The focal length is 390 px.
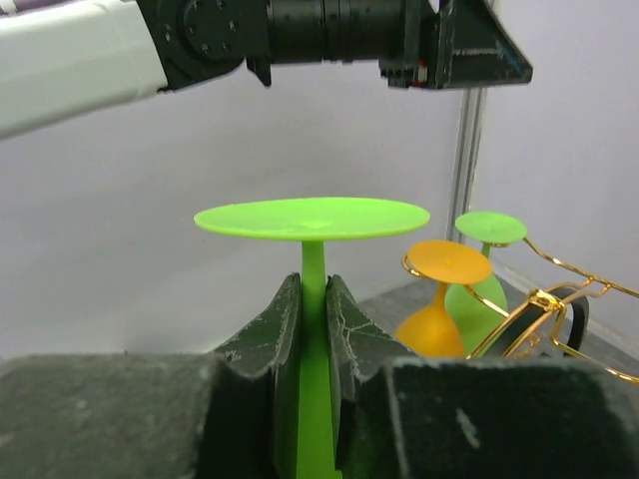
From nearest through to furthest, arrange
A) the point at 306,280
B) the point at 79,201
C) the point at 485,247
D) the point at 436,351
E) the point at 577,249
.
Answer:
the point at 306,280, the point at 436,351, the point at 485,247, the point at 79,201, the point at 577,249

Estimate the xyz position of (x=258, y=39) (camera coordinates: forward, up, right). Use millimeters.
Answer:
(251, 130, -40)

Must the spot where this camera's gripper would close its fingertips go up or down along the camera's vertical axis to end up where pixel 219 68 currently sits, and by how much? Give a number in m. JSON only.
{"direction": "up", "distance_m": 0.129}

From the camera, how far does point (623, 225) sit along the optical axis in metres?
0.57

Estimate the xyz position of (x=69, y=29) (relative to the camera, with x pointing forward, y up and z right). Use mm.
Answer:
(205, 113, -133)

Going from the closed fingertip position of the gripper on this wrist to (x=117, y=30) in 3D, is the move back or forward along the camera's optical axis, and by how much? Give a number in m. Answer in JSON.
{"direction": "forward", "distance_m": 0.066}

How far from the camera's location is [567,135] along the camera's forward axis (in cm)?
61.9

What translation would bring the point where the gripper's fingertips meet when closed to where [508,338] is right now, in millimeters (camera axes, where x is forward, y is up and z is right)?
(102, -47, 125)

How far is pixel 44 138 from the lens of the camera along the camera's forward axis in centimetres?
48.6

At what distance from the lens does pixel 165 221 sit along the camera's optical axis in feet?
1.98

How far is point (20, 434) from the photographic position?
3.0 cm

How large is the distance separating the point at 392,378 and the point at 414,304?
2.406ft

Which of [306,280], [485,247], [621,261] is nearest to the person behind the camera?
[306,280]

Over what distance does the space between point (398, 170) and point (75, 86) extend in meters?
0.63

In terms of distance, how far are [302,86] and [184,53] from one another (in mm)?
404

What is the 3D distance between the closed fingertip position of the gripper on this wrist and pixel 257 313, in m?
0.63

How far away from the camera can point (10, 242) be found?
1.693 feet

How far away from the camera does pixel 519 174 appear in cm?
72.0

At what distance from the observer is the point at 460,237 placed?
89.7 centimetres

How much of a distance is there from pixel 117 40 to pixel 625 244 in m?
0.69

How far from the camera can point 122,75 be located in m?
0.23

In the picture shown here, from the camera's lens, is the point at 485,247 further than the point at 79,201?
No

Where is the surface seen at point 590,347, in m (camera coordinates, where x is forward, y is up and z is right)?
(0.616, -0.171, 0.433)

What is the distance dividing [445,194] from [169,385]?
878 mm

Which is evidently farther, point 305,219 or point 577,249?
point 577,249

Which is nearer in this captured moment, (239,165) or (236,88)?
(236,88)

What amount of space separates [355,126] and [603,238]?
437 millimetres
